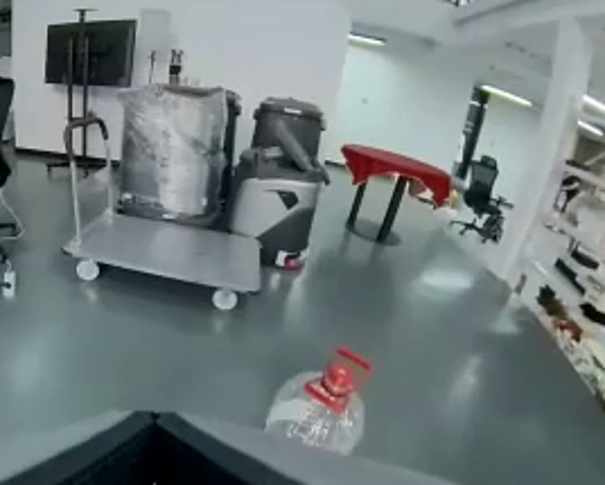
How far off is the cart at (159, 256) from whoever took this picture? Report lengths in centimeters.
roughly 173 centimeters

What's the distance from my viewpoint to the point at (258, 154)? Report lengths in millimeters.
roughly 2165 millimeters

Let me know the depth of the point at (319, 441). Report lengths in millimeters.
roughly 826 millimeters

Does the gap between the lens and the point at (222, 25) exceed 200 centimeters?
yes

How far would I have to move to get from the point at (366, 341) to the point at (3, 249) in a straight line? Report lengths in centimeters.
roughly 216 centimeters

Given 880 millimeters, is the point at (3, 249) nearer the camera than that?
no

